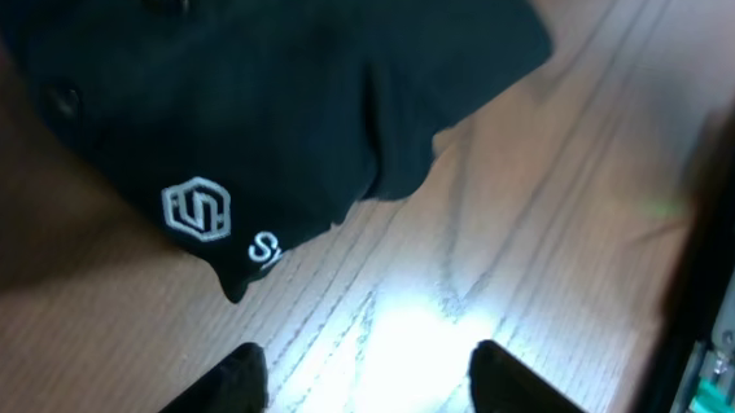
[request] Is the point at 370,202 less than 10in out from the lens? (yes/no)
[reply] yes
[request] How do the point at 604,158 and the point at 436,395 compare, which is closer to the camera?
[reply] The point at 436,395 is nearer.
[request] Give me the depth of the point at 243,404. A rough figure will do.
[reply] 3in.
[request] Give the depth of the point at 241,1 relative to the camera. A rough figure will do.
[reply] It's 5in away.
